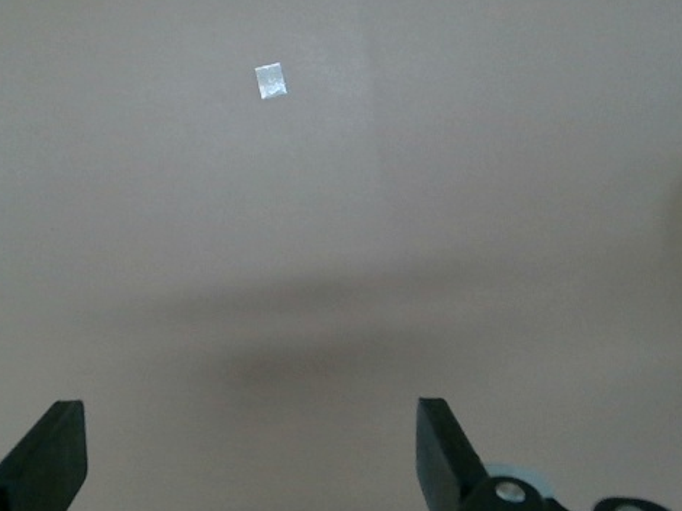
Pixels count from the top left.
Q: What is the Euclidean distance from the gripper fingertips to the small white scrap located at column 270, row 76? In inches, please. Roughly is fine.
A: 16
